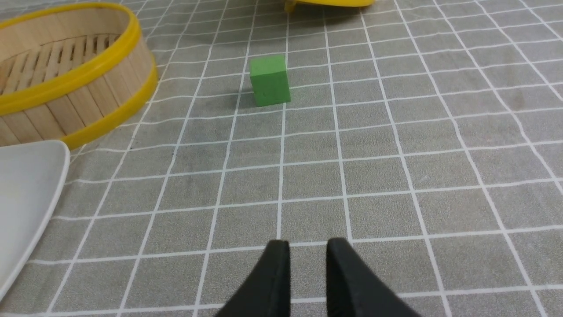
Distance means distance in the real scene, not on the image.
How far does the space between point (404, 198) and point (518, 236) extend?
0.236 feet

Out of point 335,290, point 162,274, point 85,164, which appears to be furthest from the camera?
point 85,164

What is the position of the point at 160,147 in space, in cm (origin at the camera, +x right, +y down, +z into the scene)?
(-11.8, -1.7, 36.5)

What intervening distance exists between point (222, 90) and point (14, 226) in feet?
0.728

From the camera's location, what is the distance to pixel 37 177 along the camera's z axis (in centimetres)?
34.1

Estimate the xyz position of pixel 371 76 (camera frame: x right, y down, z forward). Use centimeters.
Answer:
(8.2, -9.0, 40.3)

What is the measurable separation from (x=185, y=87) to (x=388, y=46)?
228 millimetres

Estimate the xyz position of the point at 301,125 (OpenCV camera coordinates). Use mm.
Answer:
(11, -36, 359)

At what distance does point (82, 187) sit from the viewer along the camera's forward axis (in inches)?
13.36

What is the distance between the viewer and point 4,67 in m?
0.476

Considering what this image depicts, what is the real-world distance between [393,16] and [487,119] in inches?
8.70

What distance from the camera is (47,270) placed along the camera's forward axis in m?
0.280

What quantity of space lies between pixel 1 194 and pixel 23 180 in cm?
1.9

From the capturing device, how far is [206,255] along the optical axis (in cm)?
26.9

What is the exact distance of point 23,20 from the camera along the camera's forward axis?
49.0cm

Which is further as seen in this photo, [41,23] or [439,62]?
[41,23]

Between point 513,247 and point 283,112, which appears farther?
point 283,112

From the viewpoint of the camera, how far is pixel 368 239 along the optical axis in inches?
10.23

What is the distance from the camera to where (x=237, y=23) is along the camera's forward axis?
0.548 m

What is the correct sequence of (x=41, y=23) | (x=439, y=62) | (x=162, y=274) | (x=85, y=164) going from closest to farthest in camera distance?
(x=162, y=274)
(x=85, y=164)
(x=439, y=62)
(x=41, y=23)

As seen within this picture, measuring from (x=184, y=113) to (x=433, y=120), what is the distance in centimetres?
23.7

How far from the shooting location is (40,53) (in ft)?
1.634

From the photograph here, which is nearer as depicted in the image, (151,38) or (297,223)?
(297,223)
